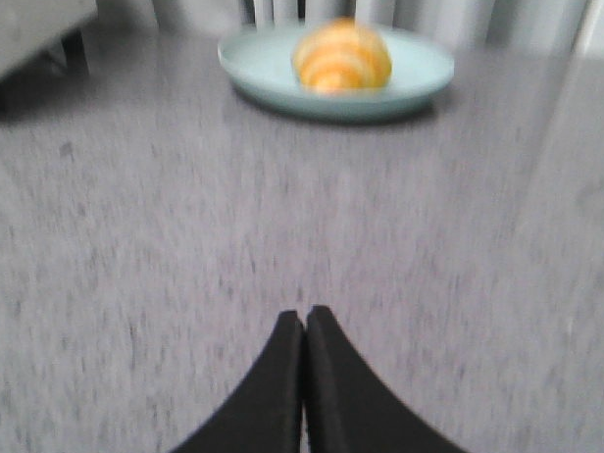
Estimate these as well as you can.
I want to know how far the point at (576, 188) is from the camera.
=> 0.304 m.
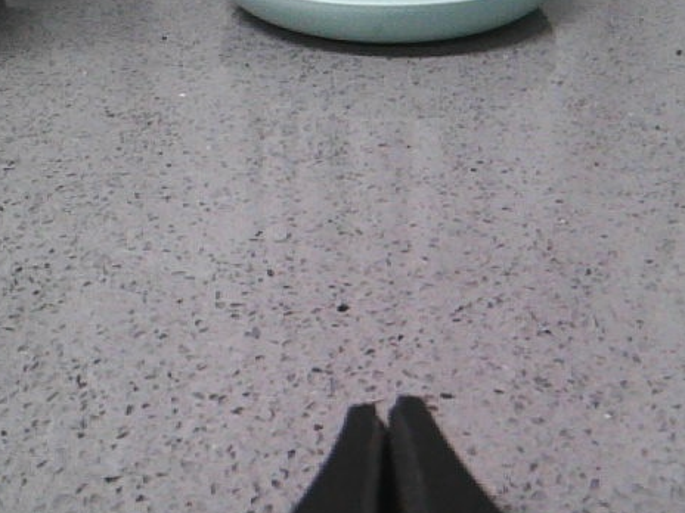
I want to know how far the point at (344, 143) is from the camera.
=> 0.284 m.
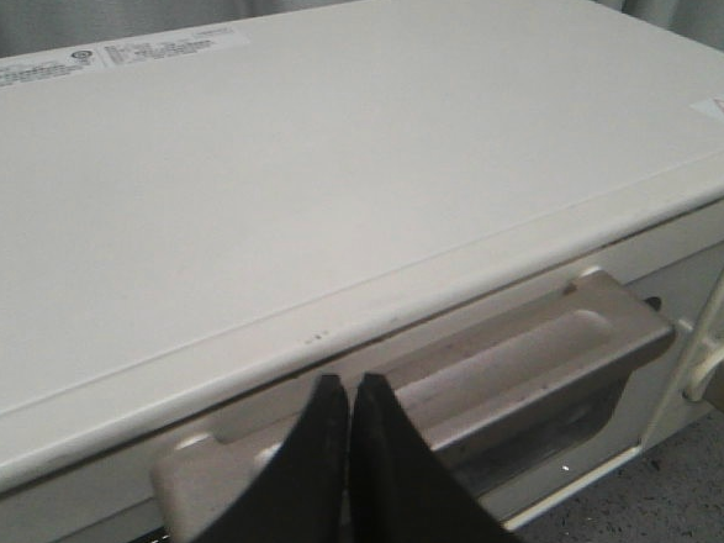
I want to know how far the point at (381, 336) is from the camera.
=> 0.148 m.
